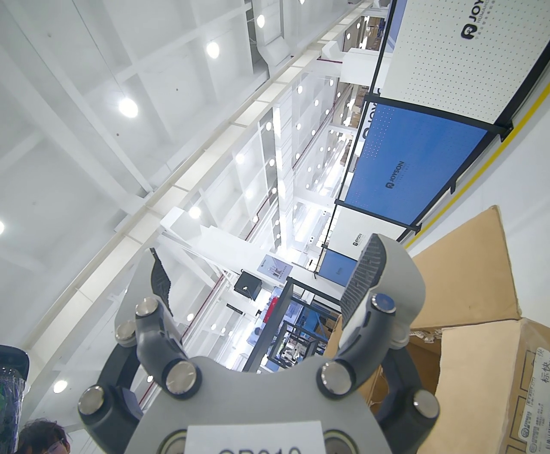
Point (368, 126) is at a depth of 2015 millimeters.
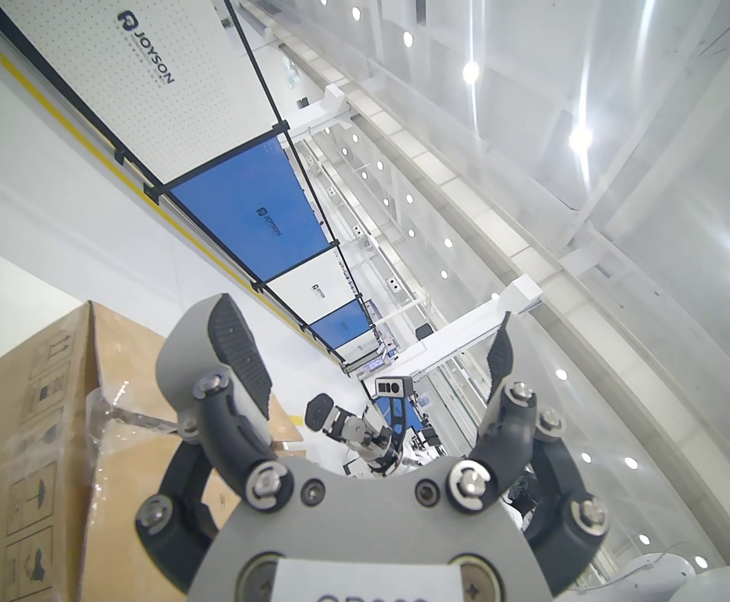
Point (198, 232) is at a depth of 2364 millimeters.
